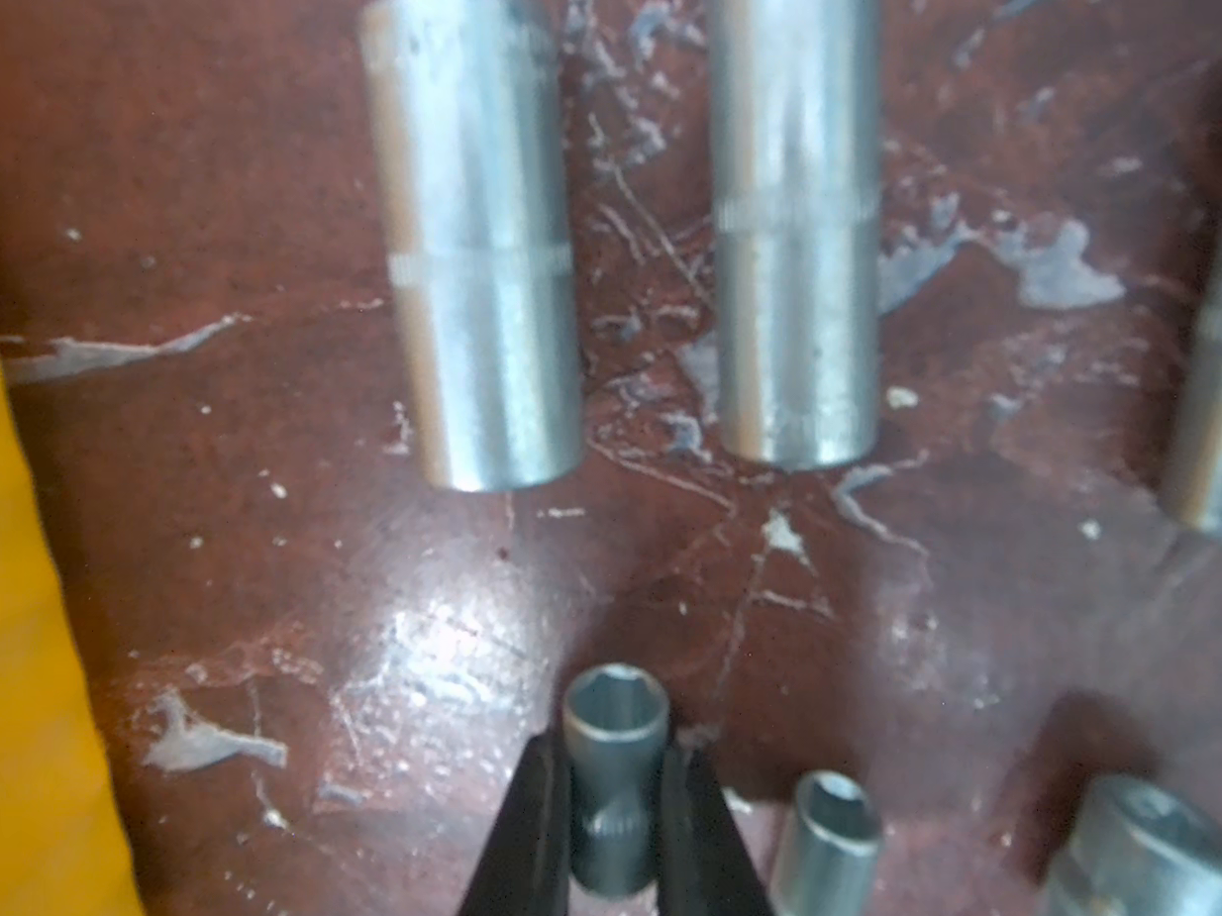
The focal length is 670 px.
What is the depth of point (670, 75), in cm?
7.7
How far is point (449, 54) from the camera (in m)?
0.063
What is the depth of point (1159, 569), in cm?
8.3
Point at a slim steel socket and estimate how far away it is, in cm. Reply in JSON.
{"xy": [456, 43], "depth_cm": 6.2}
